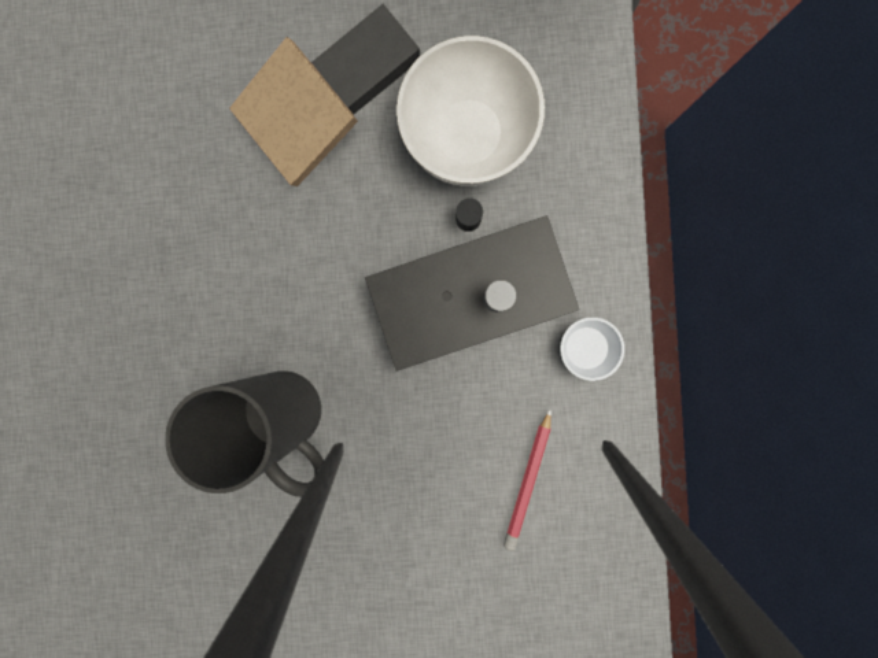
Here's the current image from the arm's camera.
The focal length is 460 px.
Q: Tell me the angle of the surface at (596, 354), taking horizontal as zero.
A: 1°
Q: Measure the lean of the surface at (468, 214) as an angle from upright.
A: 89°
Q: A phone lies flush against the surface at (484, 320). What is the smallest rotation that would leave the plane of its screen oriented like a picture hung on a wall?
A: 90°
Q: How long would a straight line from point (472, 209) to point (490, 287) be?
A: 0.08 m
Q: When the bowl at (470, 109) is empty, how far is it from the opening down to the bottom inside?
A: 0.04 m
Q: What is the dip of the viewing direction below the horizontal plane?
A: 88°
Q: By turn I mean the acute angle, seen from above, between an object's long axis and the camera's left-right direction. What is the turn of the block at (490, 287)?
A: 19°
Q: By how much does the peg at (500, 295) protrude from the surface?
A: 0.03 m
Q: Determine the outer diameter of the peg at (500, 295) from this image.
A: 0.02 m
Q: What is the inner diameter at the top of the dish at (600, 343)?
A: 0.05 m
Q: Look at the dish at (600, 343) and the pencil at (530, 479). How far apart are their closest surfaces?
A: 0.04 m
